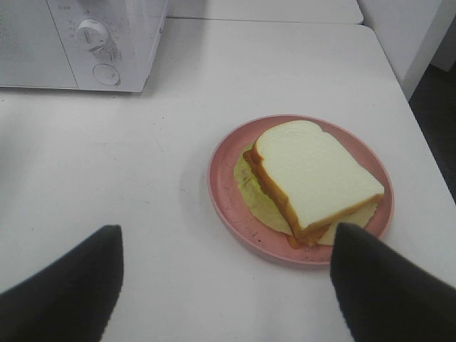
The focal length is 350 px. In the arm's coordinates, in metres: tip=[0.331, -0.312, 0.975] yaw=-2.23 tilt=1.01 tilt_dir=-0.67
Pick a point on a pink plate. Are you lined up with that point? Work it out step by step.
Pink plate: pixel (226, 201)
Where the gripper would land if lowered straight down: below the picture
Gap right in the picture ≈ 0.010 m
Gap up in the picture ≈ 0.155 m
Picture right, in the arm's axes = (cos(yaw), sin(yaw)) = (cos(-2.23), sin(-2.23)) = (-0.612, -0.790)
Picture up, in the arm's axes = (-sin(yaw), cos(yaw)) = (0.790, -0.612)
Move = gap right × picture right + gap up × picture up = 0.010 × (-0.612, -0.790) + 0.155 × (0.790, -0.612) = (0.116, -0.103) m
Goal = tip + move = (0.331, -0.312) + (0.116, -0.103) = (0.447, -0.415) m
Length of the move = √(0.116² + (-0.103)²) = 0.155 m
Lined up (within 0.02 m)? 0.155 ≥ 0.02, so no
